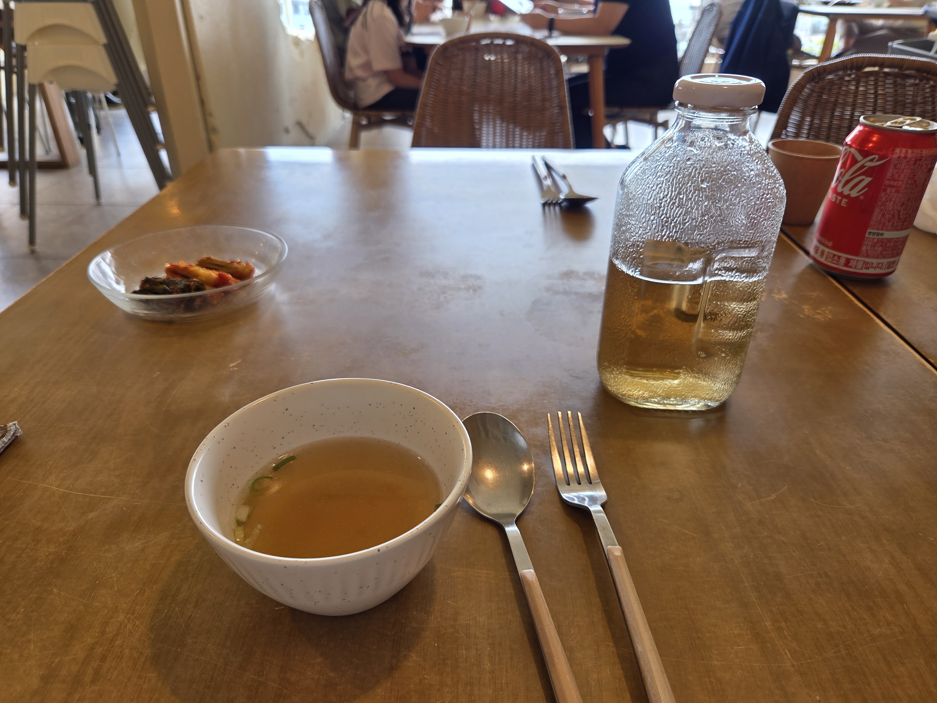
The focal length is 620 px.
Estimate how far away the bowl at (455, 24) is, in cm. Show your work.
Opposite edges: (441, 25), (470, 17)
Actual size ~ 11.2 cm
Size in pixels = sqrt((470 - 441)**2 + (25 - 17)**2) = 30 px
Distance from the camera = focal length * actual size / size in pixels = 620 * 11.2 / 30 = 231.5 cm
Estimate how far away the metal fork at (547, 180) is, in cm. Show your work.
Opposite edges: (538, 155), (550, 203)
Actual size ~ 6.0 cm
Size in pixels = sqrt((550 - 538)**2 + (203 - 155)**2) = 49 px
Distance from the camera = focal length * actual size / size in pixels = 620 * 6.0 / 49 = 75.9 cm
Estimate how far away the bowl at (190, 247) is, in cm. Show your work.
Opposite edges: (89, 279), (287, 254)
Actual size ~ 16.0 cm
Size in pixels = sqrt((287 - 89)**2 + (279 - 254)**2) = 200 px
Distance from the camera = focal length * actual size / size in pixels = 620 * 16.0 / 200 = 49.6 cm
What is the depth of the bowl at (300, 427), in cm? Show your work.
Opposite edges: (185, 480), (468, 480)
Actual size ~ 12.1 cm
Size in pixels = 468 - 185 = 283 px
Distance from the camera = focal length * actual size / size in pixels = 620 * 12.1 / 283 = 26.5 cm
